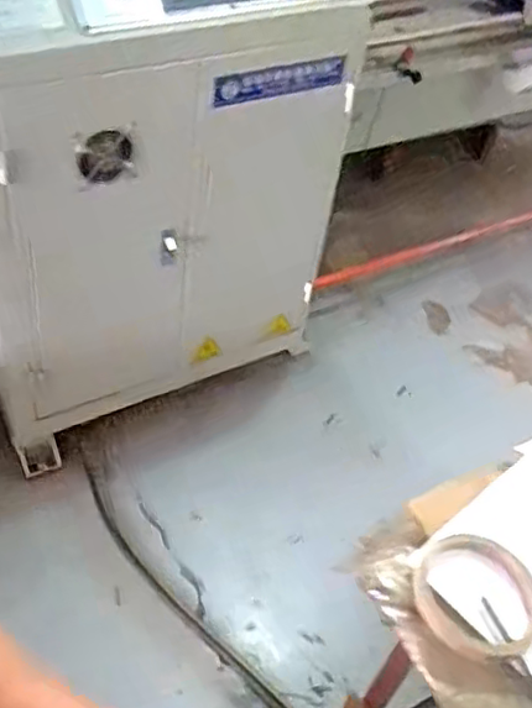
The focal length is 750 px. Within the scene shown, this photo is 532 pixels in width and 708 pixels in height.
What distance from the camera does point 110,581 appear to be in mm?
1554

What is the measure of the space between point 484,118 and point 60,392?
159.4 cm

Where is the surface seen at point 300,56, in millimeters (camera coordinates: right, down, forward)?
(57, -514, 1290)

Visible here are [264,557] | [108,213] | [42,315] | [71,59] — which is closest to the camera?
[71,59]

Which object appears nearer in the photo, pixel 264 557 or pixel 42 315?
pixel 42 315

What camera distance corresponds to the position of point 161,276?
4.804 ft

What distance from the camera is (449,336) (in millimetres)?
2202

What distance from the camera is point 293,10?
1.24 metres

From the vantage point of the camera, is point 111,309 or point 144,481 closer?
point 111,309

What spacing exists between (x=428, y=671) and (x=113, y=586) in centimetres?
114.0

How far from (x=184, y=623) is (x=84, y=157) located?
910 millimetres

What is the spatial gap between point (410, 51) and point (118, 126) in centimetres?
85.9

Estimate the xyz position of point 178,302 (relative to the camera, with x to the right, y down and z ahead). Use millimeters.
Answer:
(-178, -105, 1509)

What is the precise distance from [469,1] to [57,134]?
1371 mm

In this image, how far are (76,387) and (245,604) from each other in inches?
22.35

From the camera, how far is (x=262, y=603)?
60.86 inches

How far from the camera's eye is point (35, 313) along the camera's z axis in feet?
4.80

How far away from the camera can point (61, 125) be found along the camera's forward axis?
3.894ft

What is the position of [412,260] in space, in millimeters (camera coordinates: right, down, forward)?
(434, -282, 2272)

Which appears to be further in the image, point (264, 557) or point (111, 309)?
point (264, 557)

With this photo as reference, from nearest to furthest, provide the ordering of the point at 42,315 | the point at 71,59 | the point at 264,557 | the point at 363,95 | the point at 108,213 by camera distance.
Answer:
the point at 71,59 → the point at 108,213 → the point at 42,315 → the point at 264,557 → the point at 363,95

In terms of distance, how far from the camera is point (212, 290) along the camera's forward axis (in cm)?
161.9

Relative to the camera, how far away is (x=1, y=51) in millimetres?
1061
